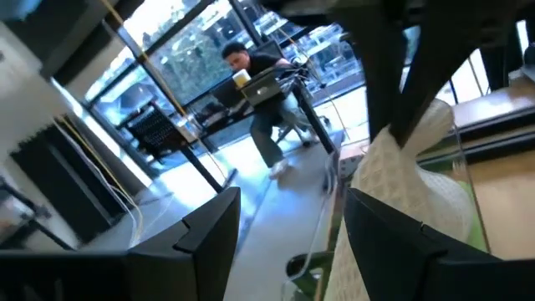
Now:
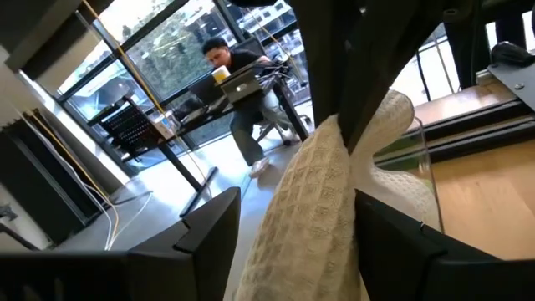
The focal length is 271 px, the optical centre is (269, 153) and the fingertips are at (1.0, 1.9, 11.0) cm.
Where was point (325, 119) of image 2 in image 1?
[381, 129]
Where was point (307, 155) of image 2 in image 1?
[375, 162]
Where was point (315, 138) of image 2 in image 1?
[378, 147]
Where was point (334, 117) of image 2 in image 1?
[387, 127]
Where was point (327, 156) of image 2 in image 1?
[389, 162]
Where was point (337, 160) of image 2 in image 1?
[397, 165]
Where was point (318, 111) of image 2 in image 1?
[374, 122]
